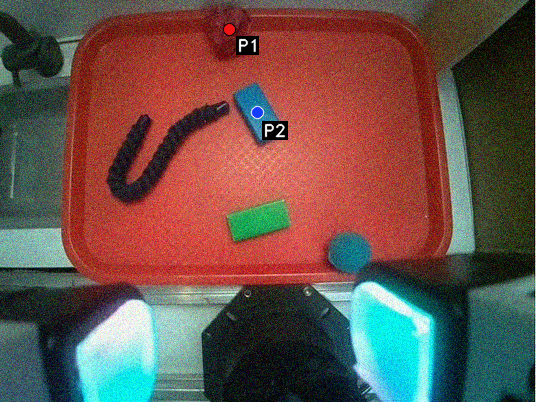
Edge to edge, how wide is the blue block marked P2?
1.3 inches.
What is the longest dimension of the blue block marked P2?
2.6 inches.
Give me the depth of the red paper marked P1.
11.9 inches.
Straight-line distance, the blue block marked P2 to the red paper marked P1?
3.9 inches.
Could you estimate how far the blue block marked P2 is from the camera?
12.0 inches.
